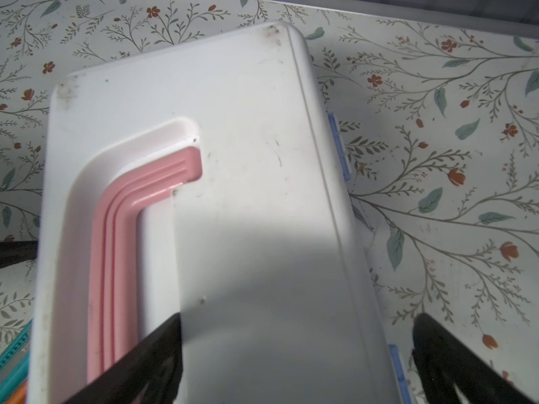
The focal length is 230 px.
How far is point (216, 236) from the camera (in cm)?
9.3
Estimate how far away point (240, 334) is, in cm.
8.3
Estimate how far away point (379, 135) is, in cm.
23.5
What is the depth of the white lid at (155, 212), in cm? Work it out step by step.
Real size: about 13.8 cm
Opposite edges: (41, 212), (352, 212)
Size in the image = 352 - 41 = 311 px
Distance = focal length * real size / size in the image = 230 * 13.8 / 311 = 10.2 cm
